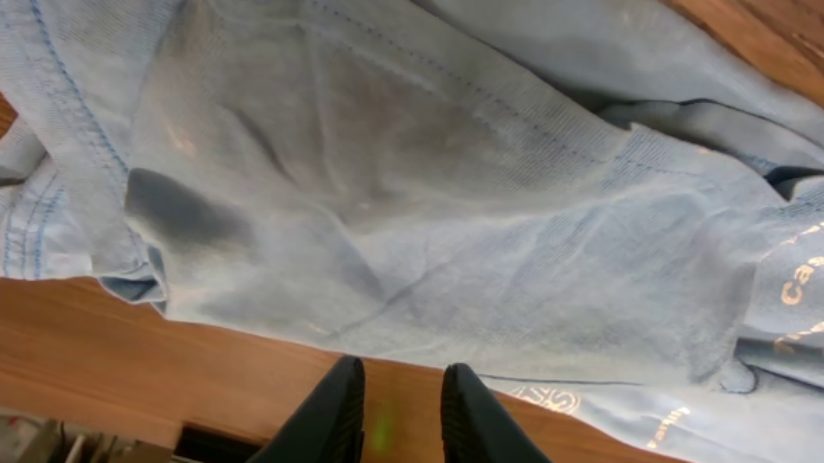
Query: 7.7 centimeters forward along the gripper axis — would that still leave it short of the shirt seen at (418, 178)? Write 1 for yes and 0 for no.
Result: 0
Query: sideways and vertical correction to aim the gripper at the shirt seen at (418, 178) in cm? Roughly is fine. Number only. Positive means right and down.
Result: [+0, -3]
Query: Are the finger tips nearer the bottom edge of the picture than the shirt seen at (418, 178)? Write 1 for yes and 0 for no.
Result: 1
